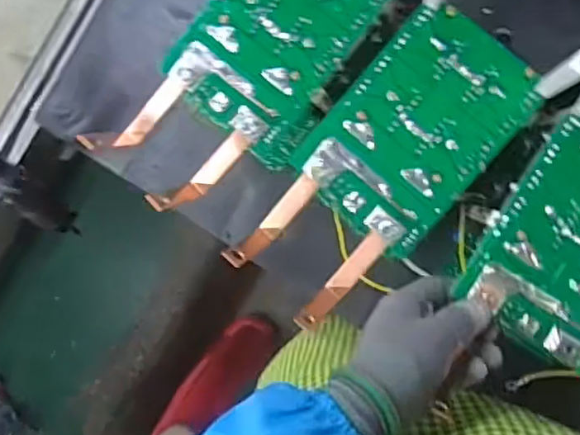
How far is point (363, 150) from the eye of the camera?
45.6cm

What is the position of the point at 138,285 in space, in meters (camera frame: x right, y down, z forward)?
(-0.330, 0.145, 1.355)

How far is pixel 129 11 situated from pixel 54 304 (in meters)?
0.917

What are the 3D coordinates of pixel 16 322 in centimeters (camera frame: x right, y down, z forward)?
(-60.0, 22.8, 137.4)

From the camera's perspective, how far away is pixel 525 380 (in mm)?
501

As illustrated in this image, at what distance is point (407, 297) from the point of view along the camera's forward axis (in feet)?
1.475

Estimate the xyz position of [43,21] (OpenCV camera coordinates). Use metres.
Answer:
(-0.260, -0.207, 0.638)

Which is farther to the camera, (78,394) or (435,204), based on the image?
(78,394)

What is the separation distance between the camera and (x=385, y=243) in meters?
0.455

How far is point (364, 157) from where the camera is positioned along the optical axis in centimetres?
45.5

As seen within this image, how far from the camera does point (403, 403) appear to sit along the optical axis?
39.5 cm

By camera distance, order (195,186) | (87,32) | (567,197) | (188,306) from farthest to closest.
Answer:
(188,306) > (87,32) > (195,186) > (567,197)

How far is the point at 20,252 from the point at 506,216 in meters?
1.137

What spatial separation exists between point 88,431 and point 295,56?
3.968ft

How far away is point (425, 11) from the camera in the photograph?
0.445 meters

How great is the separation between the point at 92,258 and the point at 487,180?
3.271 ft

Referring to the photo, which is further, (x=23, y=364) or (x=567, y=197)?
(x=23, y=364)

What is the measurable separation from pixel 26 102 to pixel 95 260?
0.741 metres

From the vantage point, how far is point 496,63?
439 mm

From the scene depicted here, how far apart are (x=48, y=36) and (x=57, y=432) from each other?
1065 mm

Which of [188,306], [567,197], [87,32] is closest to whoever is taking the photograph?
[567,197]

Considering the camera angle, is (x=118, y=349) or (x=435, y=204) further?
(x=118, y=349)

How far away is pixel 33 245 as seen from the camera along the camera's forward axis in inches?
52.00
